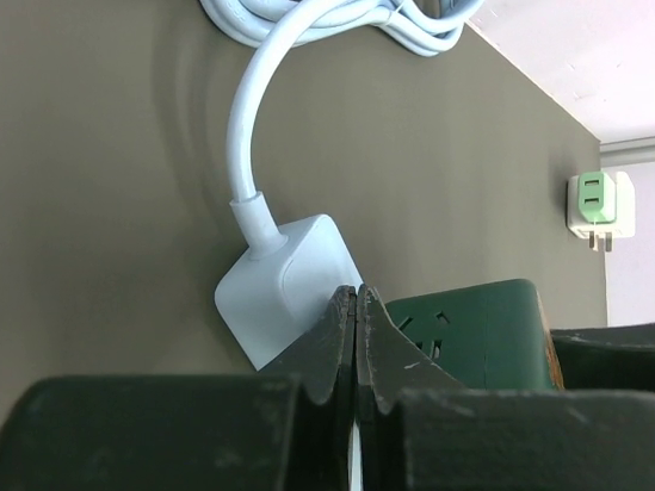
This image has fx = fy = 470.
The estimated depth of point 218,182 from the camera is 156 millimetres.
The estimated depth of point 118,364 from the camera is 131 millimetres.
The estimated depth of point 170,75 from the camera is 144 millimetres.
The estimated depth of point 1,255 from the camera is 111 millimetres.
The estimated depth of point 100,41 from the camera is 128 millimetres.
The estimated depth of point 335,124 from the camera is 201 millimetres.
